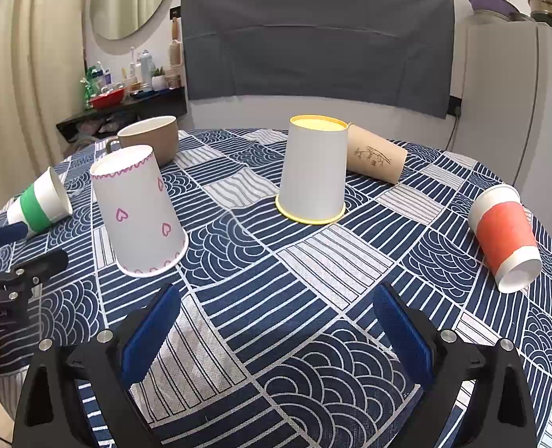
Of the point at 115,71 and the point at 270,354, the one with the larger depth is the point at 115,71.
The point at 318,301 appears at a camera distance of 16.7cm.
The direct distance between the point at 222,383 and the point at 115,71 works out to 140.4cm.
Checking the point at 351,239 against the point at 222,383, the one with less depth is the point at 222,383.
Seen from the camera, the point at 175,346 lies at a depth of 13.3cm.
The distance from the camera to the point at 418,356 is 6.5cm.
